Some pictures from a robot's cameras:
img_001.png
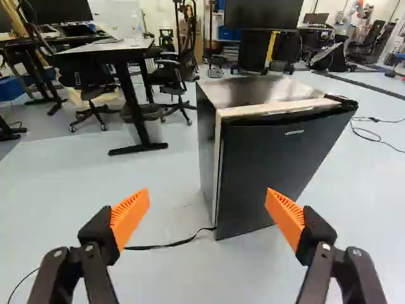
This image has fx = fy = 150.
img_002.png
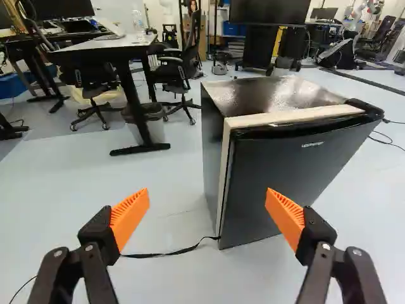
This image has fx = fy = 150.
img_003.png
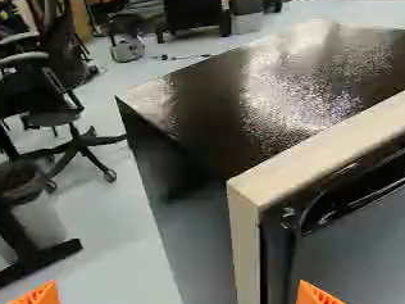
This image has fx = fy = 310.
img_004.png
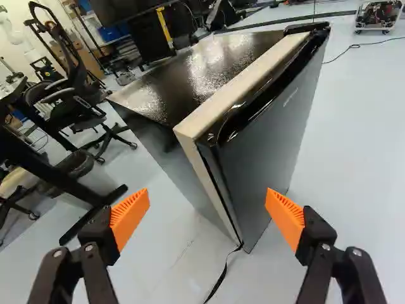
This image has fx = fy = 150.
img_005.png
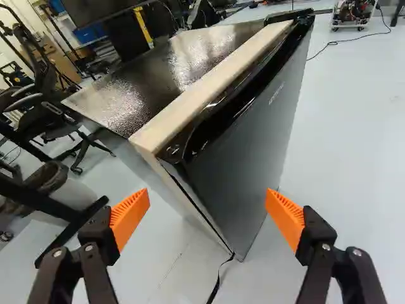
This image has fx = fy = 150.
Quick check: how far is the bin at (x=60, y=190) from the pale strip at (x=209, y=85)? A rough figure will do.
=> 120cm
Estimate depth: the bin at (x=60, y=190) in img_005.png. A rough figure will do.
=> 92cm
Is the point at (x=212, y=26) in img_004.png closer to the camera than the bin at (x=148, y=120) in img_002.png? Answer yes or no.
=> No
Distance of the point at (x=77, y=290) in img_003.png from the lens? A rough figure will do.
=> 111cm
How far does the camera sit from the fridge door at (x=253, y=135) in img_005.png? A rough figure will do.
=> 26cm
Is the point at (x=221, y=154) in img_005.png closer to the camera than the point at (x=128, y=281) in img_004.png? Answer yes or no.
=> Yes
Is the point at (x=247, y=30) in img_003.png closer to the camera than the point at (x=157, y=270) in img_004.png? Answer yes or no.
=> No
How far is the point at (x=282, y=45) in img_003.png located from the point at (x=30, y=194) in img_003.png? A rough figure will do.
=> 103cm
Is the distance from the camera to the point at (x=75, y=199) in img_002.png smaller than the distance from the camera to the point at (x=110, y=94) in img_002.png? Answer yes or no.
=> Yes
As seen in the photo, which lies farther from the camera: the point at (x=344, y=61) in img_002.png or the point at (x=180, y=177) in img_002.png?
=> The point at (x=344, y=61) in img_002.png
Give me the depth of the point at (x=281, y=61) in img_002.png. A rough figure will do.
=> 352cm
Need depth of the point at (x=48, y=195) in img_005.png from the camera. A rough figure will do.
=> 86cm
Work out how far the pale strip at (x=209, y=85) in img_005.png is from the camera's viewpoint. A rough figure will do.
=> 22cm
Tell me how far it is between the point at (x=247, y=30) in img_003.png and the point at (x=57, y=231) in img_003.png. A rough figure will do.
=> 363cm
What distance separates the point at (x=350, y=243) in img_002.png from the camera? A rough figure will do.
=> 90cm
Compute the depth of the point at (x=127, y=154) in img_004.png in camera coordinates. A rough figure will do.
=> 158cm
